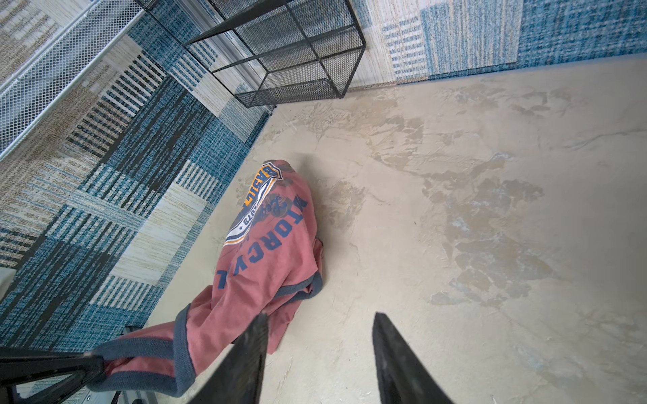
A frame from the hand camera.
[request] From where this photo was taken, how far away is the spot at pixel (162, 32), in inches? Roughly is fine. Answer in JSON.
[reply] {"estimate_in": 21}
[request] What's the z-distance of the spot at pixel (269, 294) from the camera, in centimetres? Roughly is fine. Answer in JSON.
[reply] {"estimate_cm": 27}
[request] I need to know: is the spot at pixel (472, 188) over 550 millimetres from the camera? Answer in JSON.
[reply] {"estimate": false}
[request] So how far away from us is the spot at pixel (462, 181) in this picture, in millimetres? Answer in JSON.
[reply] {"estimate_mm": 309}
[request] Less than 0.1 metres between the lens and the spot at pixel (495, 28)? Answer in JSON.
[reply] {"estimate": false}
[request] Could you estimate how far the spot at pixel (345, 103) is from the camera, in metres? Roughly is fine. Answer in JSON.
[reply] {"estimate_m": 0.53}
